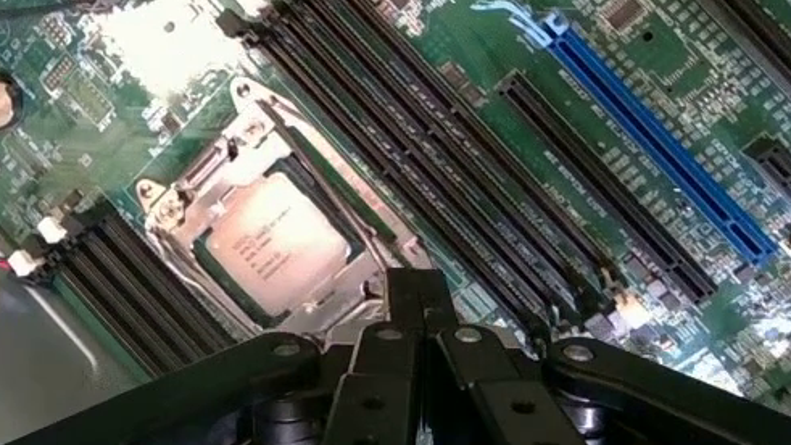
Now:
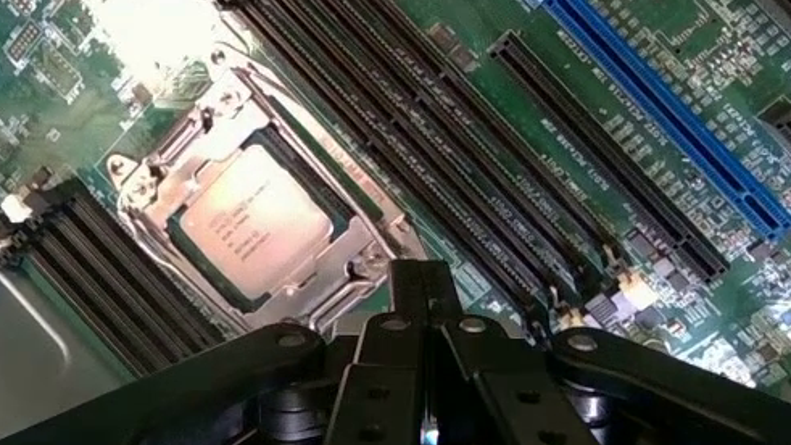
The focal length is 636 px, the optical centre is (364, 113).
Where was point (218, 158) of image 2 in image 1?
[242, 184]
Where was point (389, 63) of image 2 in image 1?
[403, 98]
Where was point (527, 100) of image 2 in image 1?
[531, 134]
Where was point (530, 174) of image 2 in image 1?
[534, 202]
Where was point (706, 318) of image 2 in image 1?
[695, 335]
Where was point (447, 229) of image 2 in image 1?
[456, 252]
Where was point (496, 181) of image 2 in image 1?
[502, 208]
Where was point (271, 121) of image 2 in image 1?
[293, 151]
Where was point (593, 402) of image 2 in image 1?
[589, 413]
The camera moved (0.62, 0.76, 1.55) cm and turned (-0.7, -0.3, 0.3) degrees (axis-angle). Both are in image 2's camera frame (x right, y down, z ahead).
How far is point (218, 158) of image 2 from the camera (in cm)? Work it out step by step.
Match in image 1: (242, 184)
Lens distortion: small
Without the rotation = (242, 184) rotated by (0.7, 0.3, -0.3) degrees = (246, 177)
Disparity in x = 246 − 218 = 28 px
Pixels from centre = 246 − 364 = -118 px
Depth = (focal length × move right − pixels from centre × move ahead) / disparity = (636 × 0.62 − (-118) × 1.55) / 28 = (394.32 − (-182.9)) / 28 = 577.22 / 28 = 20.6 cm
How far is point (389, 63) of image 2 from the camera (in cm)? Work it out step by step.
Match in image 1: (403, 98)
Lens distortion: small
Without the rotation = (403, 98) rotated by (0.7, 0.3, -0.3) degrees = (406, 90)
Disparity in y = 90 − 63 = 27 px
Pixels from centre = 90 − 113 = -23 px
Depth = (focal length × move down − pixels from centre × move ahead) / disparity = (636 × 0.76 − (-23) × 1.55) / 27 = (483.36 − (-35.65)) / 27 = 519.01 / 27 = 19.2 cm
